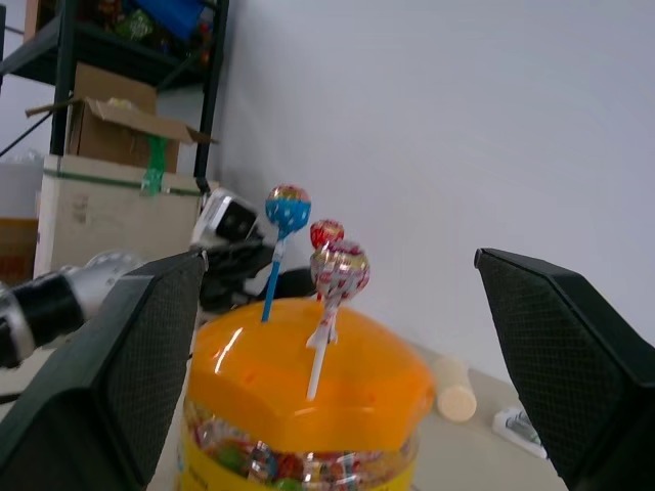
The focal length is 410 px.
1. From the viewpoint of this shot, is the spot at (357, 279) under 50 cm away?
Yep
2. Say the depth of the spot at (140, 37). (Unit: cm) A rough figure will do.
107
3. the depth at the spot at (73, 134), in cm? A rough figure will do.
93
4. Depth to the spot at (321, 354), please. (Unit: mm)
220
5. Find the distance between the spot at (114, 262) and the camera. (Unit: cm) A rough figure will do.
37
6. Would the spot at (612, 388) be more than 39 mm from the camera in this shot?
Yep
